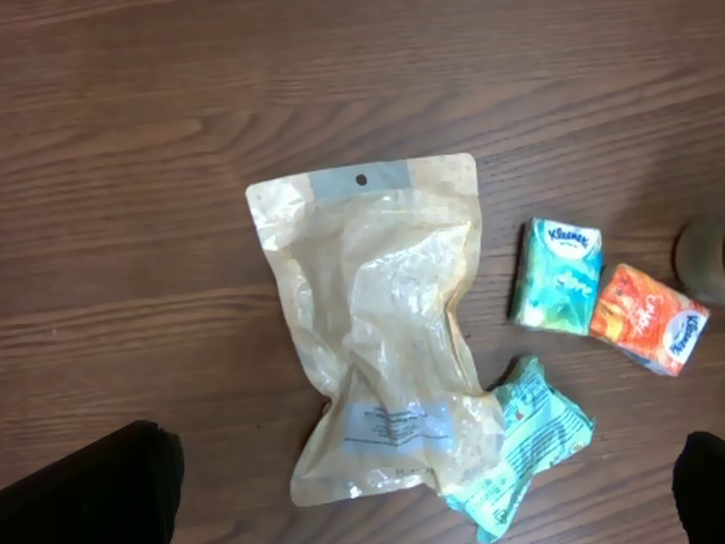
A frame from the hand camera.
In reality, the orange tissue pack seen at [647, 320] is 0.052 m wide.
